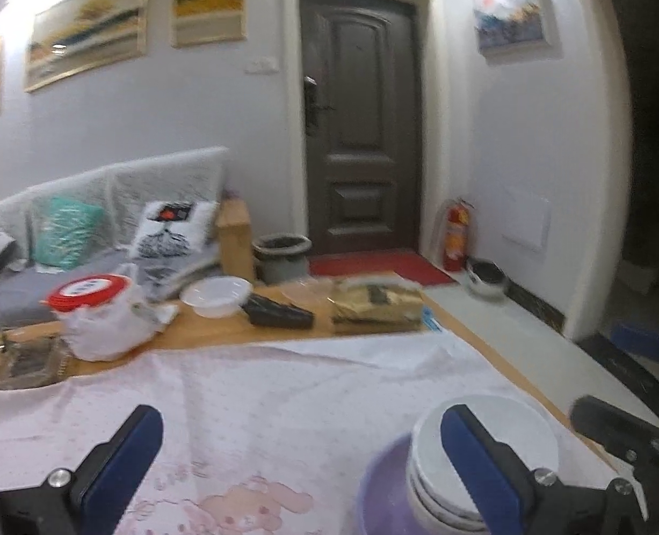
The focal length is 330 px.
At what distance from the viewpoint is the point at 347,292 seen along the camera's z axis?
55.6 centimetres

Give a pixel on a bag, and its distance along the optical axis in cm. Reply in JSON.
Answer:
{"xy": [100, 313], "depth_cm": 43.0}

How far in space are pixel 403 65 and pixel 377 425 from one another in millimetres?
2333

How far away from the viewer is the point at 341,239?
2279 mm

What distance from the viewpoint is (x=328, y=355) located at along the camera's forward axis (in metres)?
0.483

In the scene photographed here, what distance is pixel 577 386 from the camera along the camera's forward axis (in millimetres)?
1010

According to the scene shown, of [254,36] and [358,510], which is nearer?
[358,510]

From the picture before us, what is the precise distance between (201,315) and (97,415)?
0.303 m

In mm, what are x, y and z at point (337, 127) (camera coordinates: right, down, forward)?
(65, -916, 2010)

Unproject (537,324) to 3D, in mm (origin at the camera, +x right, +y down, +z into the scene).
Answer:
(1114, 261, 1477)

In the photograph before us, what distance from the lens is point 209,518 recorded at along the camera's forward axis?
22.8cm

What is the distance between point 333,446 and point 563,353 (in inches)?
56.46

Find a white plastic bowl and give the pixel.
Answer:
[218, 294]

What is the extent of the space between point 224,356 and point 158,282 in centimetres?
74.5

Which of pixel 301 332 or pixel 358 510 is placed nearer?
pixel 358 510

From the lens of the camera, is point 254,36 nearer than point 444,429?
No

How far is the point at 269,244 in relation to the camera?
172.0 cm

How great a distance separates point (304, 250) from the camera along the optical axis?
5.201ft

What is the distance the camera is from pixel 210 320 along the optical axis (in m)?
0.602

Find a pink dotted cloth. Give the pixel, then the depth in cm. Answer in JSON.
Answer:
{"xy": [251, 415], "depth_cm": 36.8}

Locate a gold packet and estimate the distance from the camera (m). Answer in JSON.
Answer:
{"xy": [377, 308], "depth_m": 0.533}
